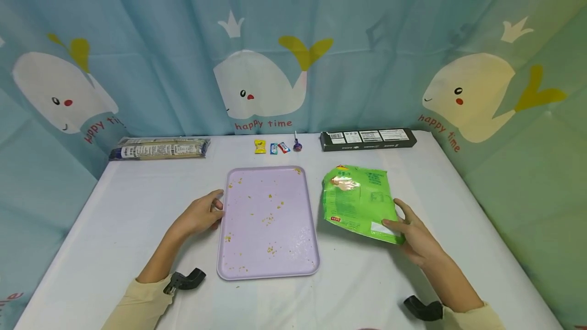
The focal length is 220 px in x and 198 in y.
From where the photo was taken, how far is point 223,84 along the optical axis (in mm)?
530

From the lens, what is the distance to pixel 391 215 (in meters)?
0.483

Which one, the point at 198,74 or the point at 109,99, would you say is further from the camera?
the point at 109,99

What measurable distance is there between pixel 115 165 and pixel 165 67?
33.6 cm

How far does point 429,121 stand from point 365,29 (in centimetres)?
43.0

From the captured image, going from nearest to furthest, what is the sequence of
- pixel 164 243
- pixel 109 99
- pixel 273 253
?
pixel 164 243, pixel 273 253, pixel 109 99

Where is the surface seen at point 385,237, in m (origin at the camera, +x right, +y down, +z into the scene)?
(0.214, 0.168, 0.454)

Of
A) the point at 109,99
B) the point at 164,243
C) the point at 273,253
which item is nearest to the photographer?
the point at 164,243

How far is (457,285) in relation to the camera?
352 millimetres

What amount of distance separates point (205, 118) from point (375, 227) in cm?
55.2

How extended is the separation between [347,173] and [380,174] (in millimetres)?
101

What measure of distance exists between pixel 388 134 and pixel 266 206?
0.446 m

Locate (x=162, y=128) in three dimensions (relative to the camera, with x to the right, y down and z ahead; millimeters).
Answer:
(-381, -128, 690)

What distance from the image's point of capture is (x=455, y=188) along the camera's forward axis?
579 mm

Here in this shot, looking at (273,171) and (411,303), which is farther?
(273,171)

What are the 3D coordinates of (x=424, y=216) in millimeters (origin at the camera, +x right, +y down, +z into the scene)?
(339, 139, 520)

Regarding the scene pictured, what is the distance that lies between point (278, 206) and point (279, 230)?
6.7 cm

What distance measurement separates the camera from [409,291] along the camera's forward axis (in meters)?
0.432

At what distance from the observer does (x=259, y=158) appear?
0.656 m

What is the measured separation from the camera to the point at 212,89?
1.782 ft

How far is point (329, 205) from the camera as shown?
488 mm

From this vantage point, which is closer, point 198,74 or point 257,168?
point 198,74

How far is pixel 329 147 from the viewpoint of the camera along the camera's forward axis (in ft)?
2.139
